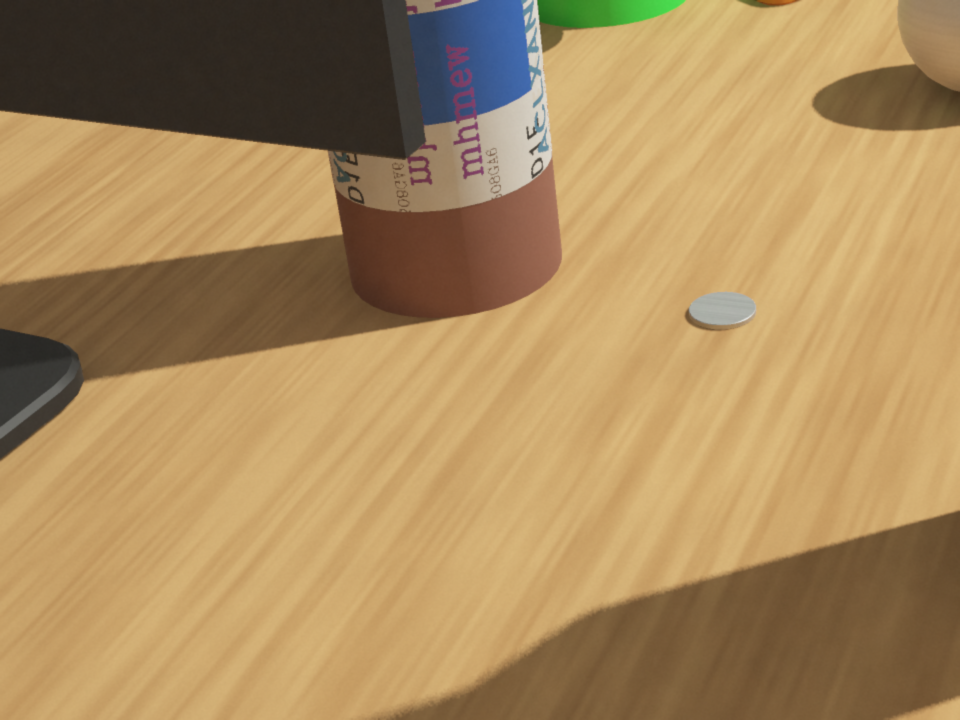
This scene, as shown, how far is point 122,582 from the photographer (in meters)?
0.454

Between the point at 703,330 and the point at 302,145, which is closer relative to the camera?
the point at 302,145

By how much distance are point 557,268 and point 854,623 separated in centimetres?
20.8

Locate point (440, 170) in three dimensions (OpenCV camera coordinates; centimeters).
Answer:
(-1.3, -6.1, 53.1)

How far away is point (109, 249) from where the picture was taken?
2.085 feet

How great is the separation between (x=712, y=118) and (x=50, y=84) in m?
0.363

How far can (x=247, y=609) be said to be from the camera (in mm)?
437

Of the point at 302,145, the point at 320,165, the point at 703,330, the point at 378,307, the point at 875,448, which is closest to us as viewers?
the point at 302,145

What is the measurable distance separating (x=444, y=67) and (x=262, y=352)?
115 mm

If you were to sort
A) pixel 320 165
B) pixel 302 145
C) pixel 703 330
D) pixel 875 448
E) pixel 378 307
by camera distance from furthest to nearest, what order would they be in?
pixel 320 165 → pixel 378 307 → pixel 703 330 → pixel 875 448 → pixel 302 145

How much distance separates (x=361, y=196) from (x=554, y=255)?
7.3 centimetres

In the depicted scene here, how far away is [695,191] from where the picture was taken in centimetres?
61.9

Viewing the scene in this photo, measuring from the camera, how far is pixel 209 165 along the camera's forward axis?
0.694 m

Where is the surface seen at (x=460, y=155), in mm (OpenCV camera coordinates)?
(-6, -65, 530)

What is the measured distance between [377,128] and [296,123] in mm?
20

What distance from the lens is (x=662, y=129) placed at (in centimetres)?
67.2

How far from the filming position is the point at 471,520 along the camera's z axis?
18.09 inches

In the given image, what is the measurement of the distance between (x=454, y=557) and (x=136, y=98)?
15.6cm

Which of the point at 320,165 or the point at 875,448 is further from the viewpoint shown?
the point at 320,165

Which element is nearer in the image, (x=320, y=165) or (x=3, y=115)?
(x=320, y=165)

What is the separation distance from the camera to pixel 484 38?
0.515m

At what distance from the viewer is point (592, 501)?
0.461 meters

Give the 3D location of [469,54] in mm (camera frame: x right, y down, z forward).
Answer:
(-3, -95, 515)
